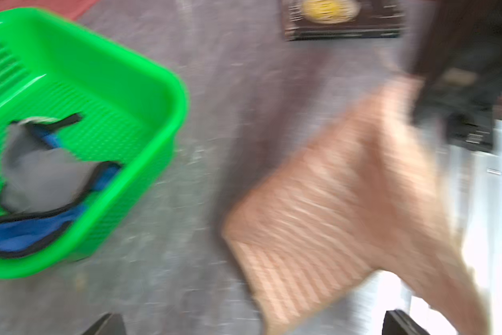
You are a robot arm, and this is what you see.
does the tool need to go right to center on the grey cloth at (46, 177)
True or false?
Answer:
false
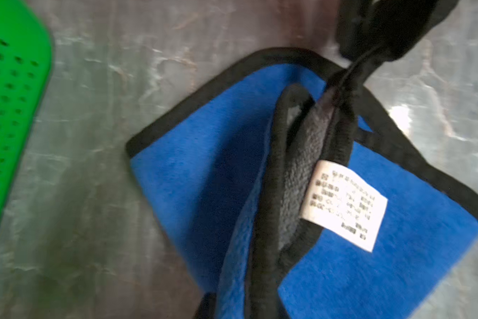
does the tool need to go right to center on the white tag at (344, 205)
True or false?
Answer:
true
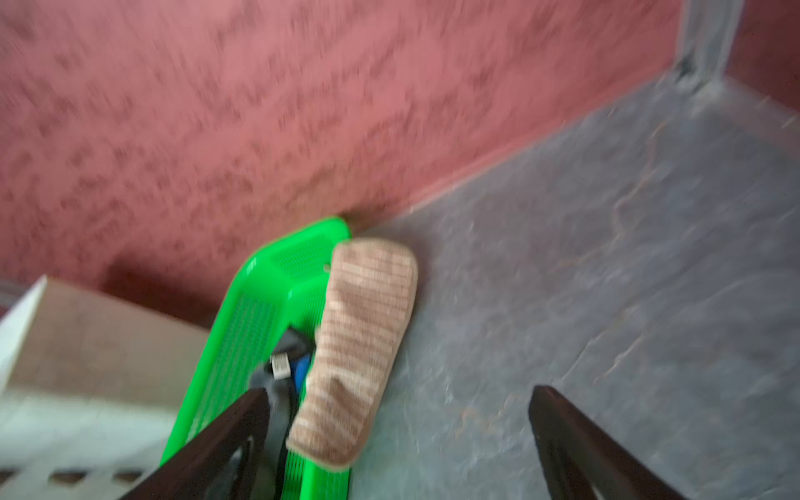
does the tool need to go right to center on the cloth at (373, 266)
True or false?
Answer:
false
